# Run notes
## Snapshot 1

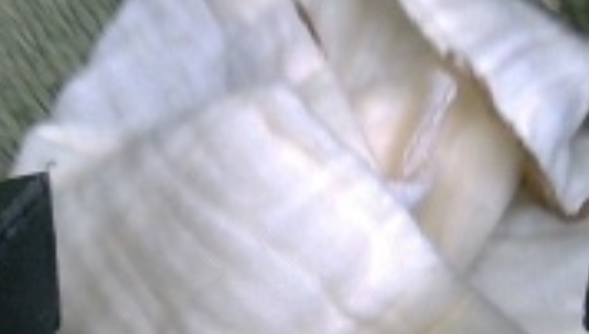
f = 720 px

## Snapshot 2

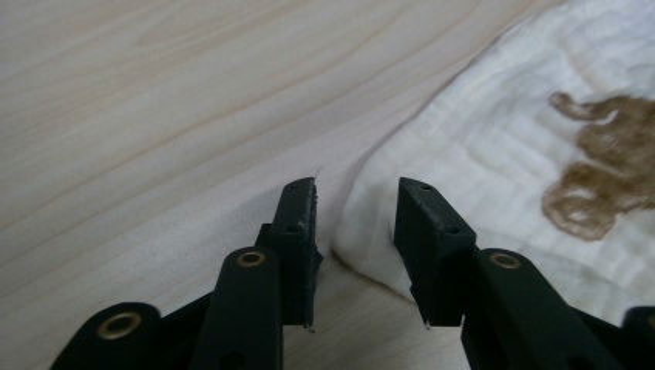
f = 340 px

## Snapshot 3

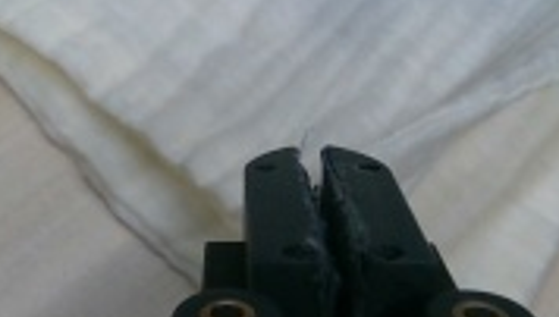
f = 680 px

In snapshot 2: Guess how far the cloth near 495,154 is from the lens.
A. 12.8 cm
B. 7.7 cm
A
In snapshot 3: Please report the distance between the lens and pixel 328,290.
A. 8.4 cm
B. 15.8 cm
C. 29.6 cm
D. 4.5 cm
A
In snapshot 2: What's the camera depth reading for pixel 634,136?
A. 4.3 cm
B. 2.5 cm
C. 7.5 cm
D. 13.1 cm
D
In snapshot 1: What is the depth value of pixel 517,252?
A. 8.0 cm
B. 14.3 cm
B
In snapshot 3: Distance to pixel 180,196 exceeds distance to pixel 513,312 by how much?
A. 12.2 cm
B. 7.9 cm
B
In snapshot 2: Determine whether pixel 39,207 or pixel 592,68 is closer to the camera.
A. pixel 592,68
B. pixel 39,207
B
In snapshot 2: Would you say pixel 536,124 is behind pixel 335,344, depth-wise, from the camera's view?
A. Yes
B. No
A
